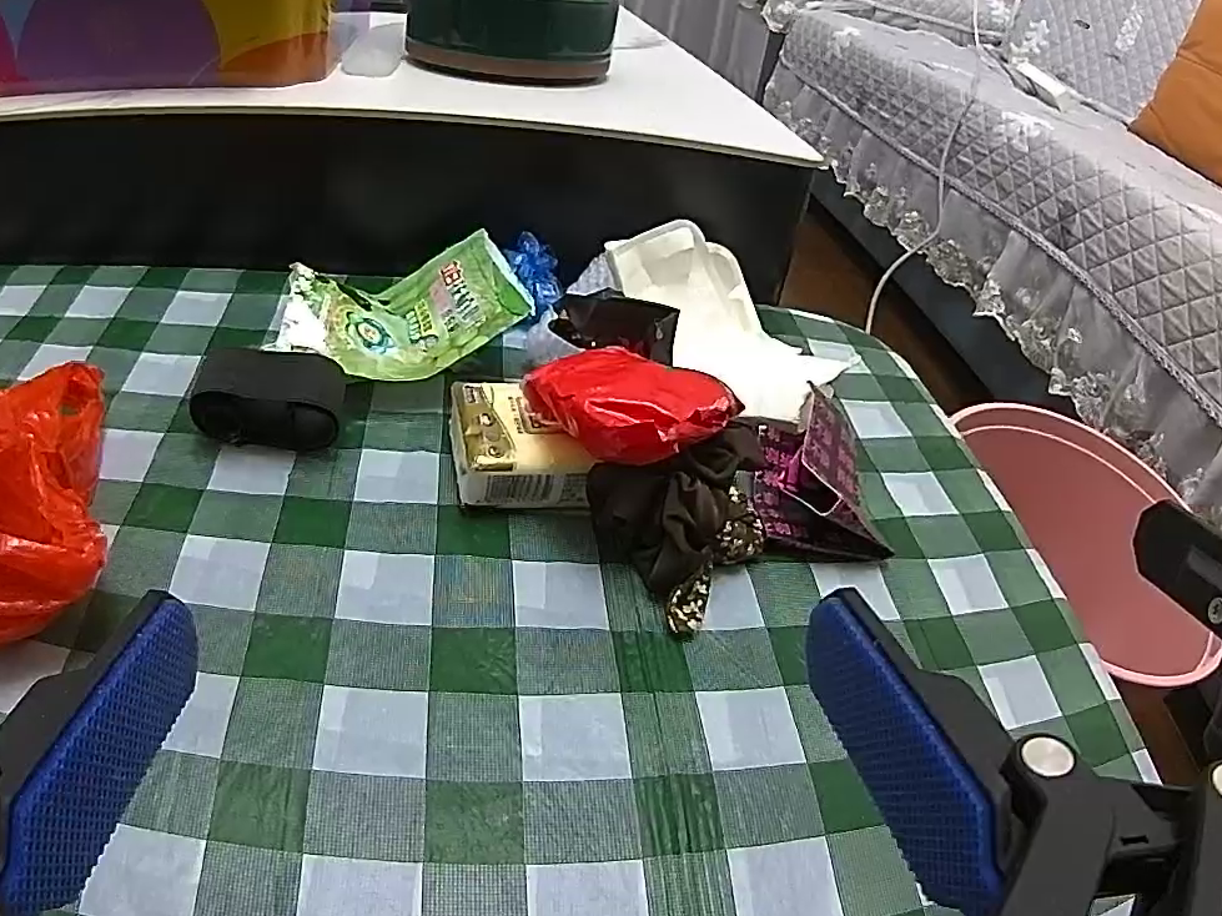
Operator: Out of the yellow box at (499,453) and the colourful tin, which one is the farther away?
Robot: Probably the colourful tin.
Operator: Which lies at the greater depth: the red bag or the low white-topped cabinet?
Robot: That's the low white-topped cabinet.
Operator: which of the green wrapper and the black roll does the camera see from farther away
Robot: The green wrapper is the farther one.
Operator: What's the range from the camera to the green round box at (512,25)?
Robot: I'd estimate 431 millimeters.
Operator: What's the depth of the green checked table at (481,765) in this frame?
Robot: Estimated at 203 millimeters.
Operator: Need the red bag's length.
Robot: My estimate is 70 millimeters.
